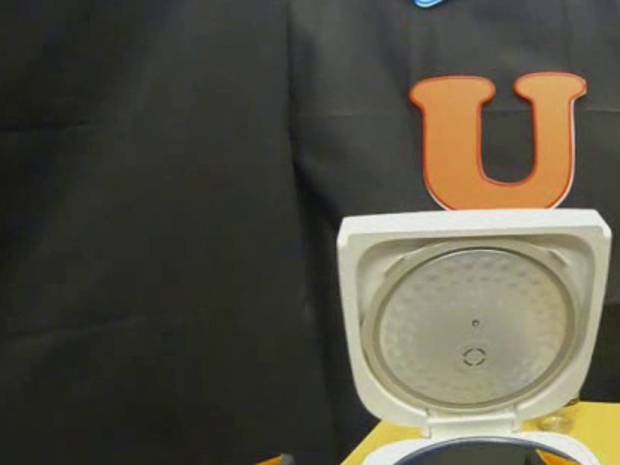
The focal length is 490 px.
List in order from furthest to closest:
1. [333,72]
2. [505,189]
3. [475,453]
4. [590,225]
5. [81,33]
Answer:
1. [333,72]
2. [505,189]
3. [81,33]
4. [475,453]
5. [590,225]

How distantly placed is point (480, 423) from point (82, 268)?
2.004 ft

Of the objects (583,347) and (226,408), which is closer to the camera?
(583,347)

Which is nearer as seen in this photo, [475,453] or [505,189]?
[475,453]

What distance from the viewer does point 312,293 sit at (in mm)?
953

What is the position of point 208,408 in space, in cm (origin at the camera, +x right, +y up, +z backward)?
(-19.9, -35.5, -80.4)

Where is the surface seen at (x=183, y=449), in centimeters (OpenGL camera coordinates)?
(-25.3, -43.3, -76.8)

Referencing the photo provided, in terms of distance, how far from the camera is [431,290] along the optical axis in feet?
1.25

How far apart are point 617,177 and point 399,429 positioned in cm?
60.3

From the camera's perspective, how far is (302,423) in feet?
3.00

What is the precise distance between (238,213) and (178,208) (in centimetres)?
11.7

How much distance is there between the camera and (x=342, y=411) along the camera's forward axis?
94.8 cm

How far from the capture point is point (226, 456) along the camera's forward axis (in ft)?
2.67

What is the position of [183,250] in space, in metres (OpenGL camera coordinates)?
(-0.218, -0.032, -0.794)

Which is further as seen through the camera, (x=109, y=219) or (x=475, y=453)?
(x=109, y=219)

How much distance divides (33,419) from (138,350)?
23.5 centimetres

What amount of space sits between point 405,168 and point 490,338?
538 mm

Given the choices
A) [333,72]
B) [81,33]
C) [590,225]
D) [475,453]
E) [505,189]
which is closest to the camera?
[590,225]

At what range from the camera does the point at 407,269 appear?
1.233 ft

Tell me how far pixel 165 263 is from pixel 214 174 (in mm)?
196

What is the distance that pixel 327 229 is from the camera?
0.95 metres

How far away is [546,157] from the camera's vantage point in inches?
29.42

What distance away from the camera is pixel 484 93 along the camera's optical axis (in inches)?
31.09
